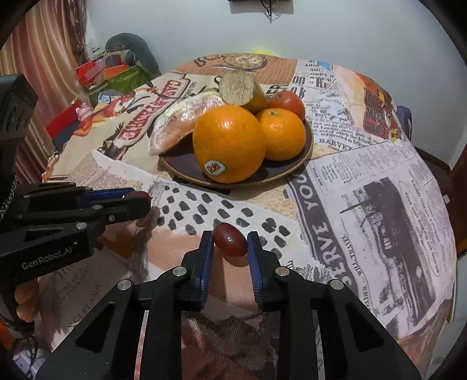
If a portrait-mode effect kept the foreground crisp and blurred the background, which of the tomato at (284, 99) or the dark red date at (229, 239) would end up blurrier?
the tomato
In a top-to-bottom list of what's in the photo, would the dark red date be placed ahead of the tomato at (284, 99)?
no
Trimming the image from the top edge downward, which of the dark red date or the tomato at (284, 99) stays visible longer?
the dark red date
